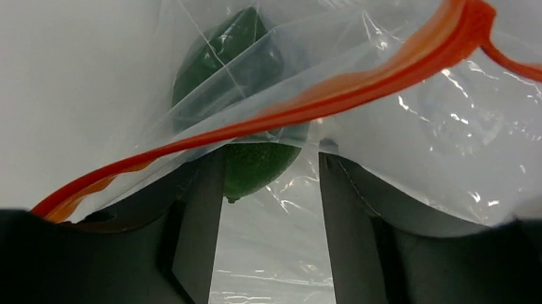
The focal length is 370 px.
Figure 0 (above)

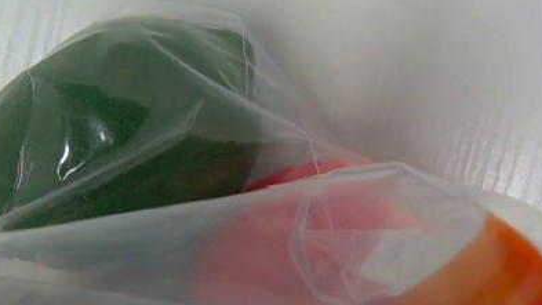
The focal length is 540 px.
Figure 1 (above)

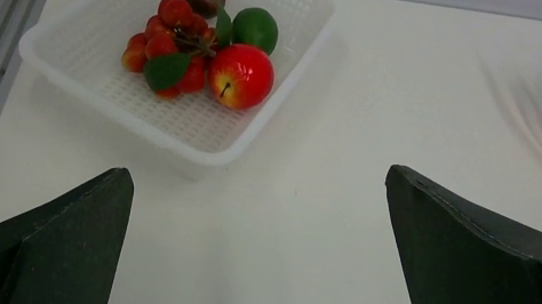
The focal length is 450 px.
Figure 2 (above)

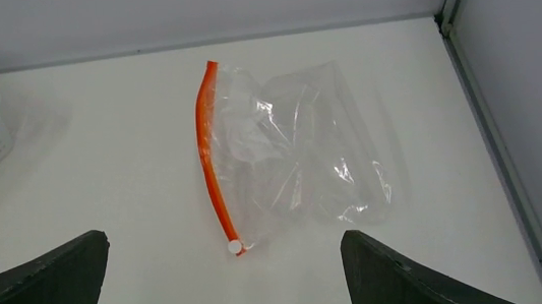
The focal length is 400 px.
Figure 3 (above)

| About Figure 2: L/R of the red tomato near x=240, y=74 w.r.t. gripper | left |
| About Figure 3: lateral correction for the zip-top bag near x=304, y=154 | right |
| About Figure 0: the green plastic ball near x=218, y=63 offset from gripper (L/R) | left 2.5 cm |
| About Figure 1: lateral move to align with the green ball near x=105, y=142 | left 5.6 cm |
